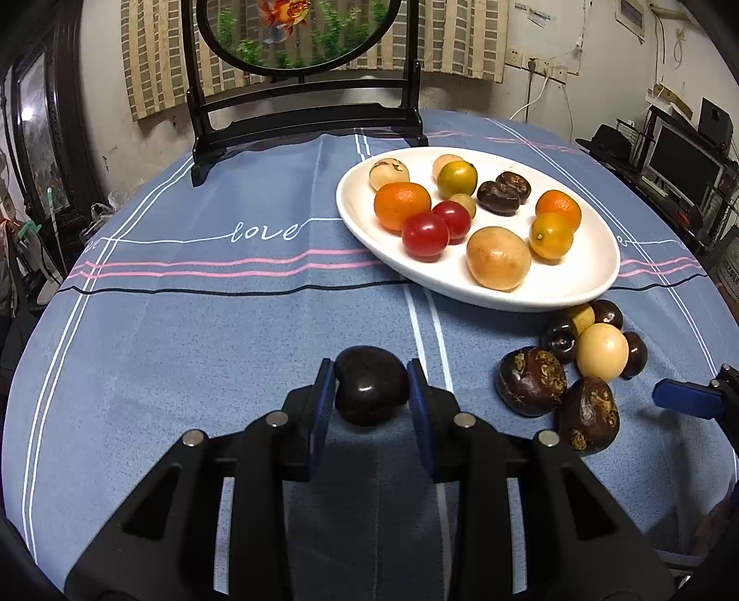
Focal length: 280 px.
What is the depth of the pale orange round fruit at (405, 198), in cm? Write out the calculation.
True size ≈ 4.3 cm
Edge pixels: (377, 218), (423, 186)
Size in pixels = sqrt((423 - 377)^2 + (218 - 186)^2) = 56 px
Depth = focal length * true size / size in pixels = 280 * 4.3 / 56 = 21.5 cm
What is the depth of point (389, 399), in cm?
10.4
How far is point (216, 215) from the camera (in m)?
0.261
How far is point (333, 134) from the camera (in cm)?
40.3
